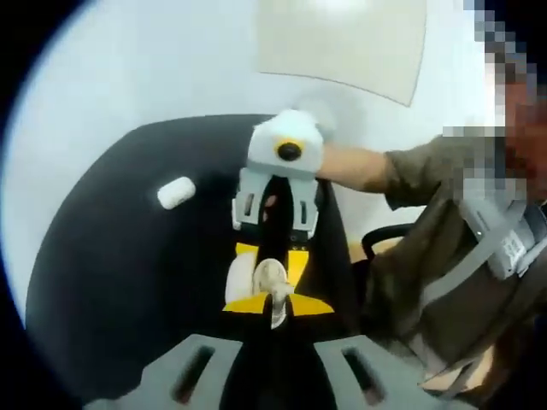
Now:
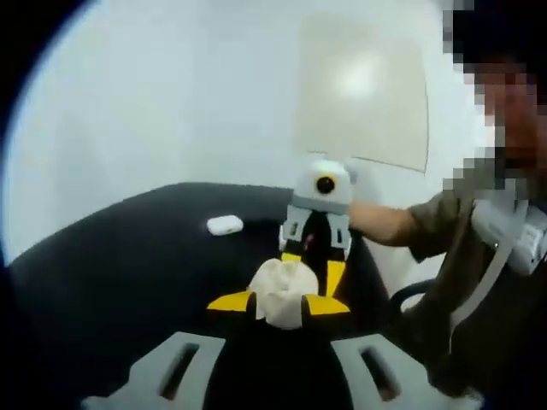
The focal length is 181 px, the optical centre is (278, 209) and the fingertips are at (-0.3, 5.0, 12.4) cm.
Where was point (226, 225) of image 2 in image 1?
[178, 193]
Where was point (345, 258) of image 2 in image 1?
[309, 238]
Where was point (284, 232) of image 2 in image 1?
[237, 211]
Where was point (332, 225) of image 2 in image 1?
[296, 196]
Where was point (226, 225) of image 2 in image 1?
[177, 193]
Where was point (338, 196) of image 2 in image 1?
[304, 163]
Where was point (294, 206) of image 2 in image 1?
[250, 171]
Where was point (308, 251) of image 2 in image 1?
[268, 222]
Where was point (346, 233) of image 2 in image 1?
[312, 207]
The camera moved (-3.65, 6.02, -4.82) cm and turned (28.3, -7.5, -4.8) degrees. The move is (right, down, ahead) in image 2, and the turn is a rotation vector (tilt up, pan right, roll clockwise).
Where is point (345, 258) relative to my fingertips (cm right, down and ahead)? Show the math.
In image 1: (309, 238)
Lens distortion: small
With the camera's turn undone = (309, 238) rotated by (-28.3, 7.5, 4.8) degrees = (338, 356)
Parallax in y = 356 - 258 = 98 px
Pixels from centre = 356 - 209 = 147 px
Depth = (focal length * move down - pixels from centre * move ahead) / parallax = (181 * 6.02 - 147 * (-4.82)) / 98 = (1089.62 - (-708.54)) / 98 = 1798.16 / 98 = 18.3 cm
Right of the camera: about 7.4 cm
Down from the camera: about 5.4 cm
Offset = (right, down, depth) - fingertips = (7.4, 5.4, 18.3) - (-0.3, 5.0, 12.4) = (7.7, 0.4, 5.9) cm
Would closing now pinch that exact spot? no
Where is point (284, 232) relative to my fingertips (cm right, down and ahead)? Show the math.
In image 1: (237, 211)
Lens distortion: small
With the camera's turn undone = (237, 211) rotated by (-28.3, 7.5, 4.8) degrees = (254, 305)
Parallax in y = 305 - 232 = 73 px
Pixels from centre = 305 - 209 = 96 px
Depth = (focal length * move down - pixels from centre * move ahead) / parallax = (181 * 6.02 - 96 * (-4.82)) / 73 = (1089.62 - (-462.72)) / 73 = 1552.34 / 73 = 21.3 cm
Right of the camera = (x - centre x) * depth / focal length = (284 - 278) * 21.3 / 181 = 0.7 cm
Down from the camera = (y - centre y) * depth / focal length = (232 - 209) * 21.3 / 181 = 2.7 cm
Offset = (right, down, depth) - fingertips = (0.7, 2.7, 21.3) - (-0.3, 5.0, 12.4) = (1.0, -2.3, 8.9) cm
Would closing now pinch that exact spot? no
